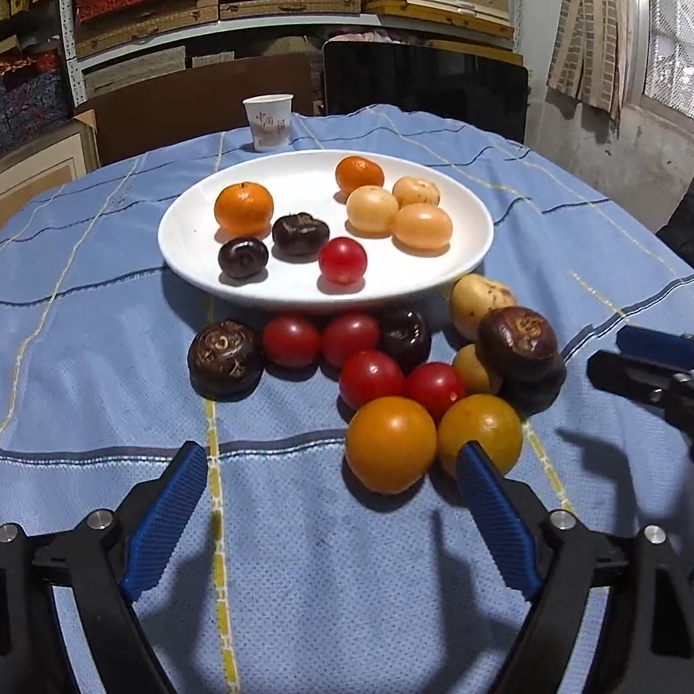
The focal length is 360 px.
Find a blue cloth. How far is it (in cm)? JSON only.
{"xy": [336, 582], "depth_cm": 11.9}
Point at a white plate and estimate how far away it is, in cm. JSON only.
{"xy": [187, 241], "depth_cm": 25.6}
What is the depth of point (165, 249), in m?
0.215
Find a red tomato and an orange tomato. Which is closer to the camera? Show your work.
Red tomato: at (343, 260), depth ≈ 21.0 cm
Orange tomato: at (390, 444), depth ≈ 12.9 cm
Depths: 12.9 < 21.0
Answer: orange tomato
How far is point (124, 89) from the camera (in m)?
0.878
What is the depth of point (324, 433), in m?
0.167
